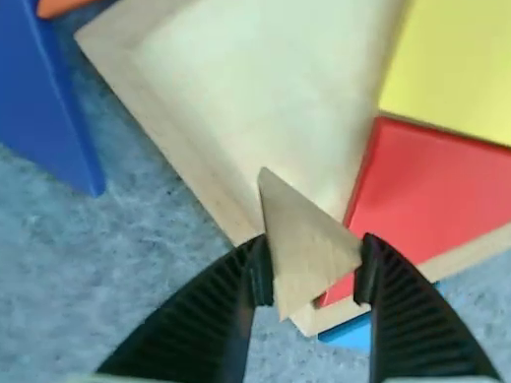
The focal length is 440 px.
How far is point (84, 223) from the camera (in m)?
0.15
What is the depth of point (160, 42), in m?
0.12
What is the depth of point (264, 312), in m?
0.17
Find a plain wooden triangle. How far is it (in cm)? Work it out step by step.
Location: (314, 250)
Endpoints: (270, 244), (349, 232)
Apparent size = √((349 - 270)² + (244 - 232)²) = 80 px
Actual size ≈ 2.1 cm
Depth = focal length × actual size / apparent size = 440 × 2.1 / 80 = 11.6 cm
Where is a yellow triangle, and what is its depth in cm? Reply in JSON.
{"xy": [480, 70], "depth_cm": 11.9}
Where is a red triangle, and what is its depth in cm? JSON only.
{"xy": [434, 190], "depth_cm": 13.4}
